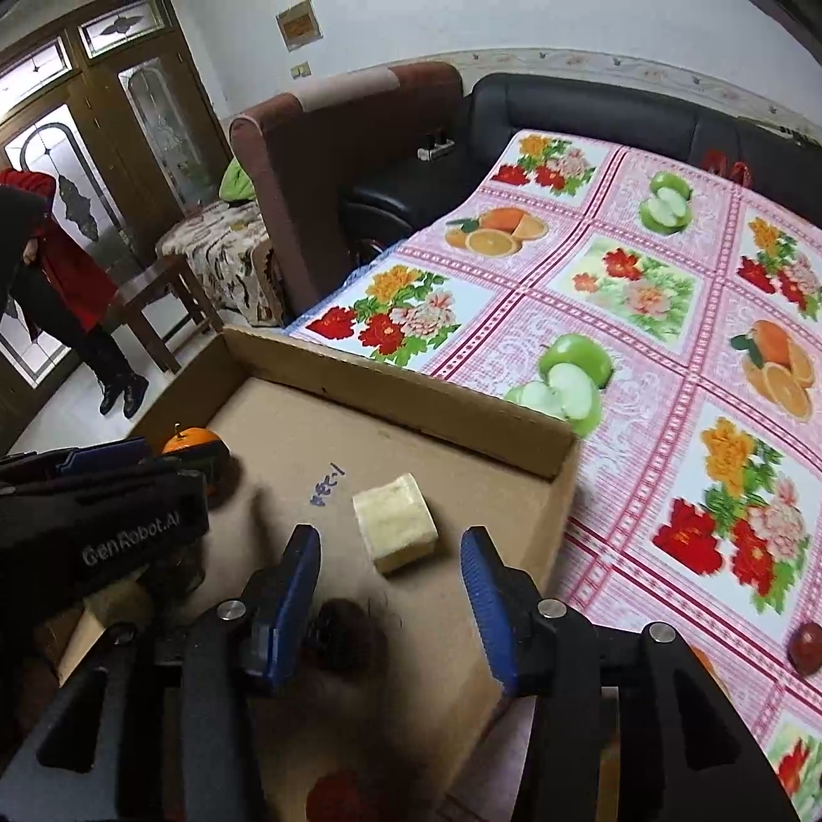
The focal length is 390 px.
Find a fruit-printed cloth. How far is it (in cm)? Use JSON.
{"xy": [694, 304], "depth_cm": 20.2}
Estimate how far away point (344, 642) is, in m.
0.123
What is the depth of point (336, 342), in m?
0.248
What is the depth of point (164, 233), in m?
2.315
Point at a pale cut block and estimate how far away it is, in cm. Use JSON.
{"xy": [394, 522], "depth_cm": 14.0}
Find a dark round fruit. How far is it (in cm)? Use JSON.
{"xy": [343, 633], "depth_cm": 12.4}
